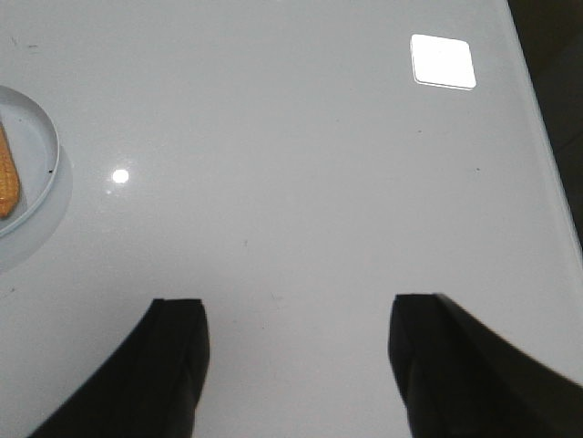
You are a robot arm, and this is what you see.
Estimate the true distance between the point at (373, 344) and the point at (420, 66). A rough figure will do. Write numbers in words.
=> Three hundred sixty-four millimetres.
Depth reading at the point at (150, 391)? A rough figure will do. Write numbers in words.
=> Eighty-one millimetres.
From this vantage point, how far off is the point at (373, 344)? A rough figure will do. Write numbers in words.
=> Four hundred five millimetres.
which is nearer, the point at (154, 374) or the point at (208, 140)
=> The point at (154, 374).
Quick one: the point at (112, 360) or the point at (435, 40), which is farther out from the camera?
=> The point at (435, 40).
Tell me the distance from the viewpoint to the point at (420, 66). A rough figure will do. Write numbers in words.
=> Five hundred eighty millimetres.
